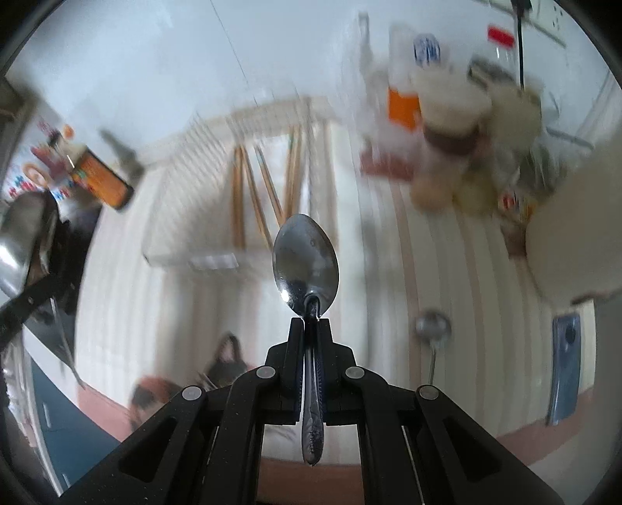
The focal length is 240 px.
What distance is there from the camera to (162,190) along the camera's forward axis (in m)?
0.375

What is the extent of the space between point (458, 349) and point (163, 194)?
0.511 metres

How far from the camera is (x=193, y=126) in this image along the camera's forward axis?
34.3cm

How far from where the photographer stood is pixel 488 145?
16.6cm

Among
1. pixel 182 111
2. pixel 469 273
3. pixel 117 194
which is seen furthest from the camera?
pixel 117 194

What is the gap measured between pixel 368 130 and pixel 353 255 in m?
0.141

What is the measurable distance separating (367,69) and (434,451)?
12.70 inches

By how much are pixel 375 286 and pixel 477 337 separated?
13.7cm

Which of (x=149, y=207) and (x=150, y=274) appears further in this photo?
(x=149, y=207)

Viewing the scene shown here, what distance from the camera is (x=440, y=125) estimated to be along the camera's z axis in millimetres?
157

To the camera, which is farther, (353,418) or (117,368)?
(117,368)

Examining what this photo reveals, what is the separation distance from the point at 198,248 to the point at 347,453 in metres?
0.323

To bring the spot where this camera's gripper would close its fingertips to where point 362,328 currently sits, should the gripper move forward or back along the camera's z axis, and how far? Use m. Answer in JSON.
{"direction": "forward", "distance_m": 0.114}

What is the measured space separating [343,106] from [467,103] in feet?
0.430

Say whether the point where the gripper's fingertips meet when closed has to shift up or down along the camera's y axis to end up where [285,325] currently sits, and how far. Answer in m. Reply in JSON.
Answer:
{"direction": "down", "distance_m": 0.031}

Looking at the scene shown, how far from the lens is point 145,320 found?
29.2 centimetres

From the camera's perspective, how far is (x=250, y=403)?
60mm

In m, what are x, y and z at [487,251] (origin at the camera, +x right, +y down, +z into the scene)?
(0.223, -0.017, 0.241)

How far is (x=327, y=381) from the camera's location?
0.069 meters

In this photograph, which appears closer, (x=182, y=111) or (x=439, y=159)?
(x=439, y=159)

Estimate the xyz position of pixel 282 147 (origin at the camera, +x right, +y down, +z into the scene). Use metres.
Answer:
(-0.043, -0.184, 0.346)

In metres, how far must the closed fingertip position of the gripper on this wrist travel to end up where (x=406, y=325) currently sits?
0.149

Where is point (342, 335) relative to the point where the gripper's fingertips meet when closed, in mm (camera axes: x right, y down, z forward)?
(33, 38, 115)

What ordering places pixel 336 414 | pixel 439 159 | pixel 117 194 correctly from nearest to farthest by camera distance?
pixel 336 414, pixel 439 159, pixel 117 194

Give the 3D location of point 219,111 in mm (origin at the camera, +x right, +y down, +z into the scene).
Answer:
(-153, -258, 323)

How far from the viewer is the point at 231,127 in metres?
0.351

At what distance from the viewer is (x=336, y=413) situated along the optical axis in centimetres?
6.3
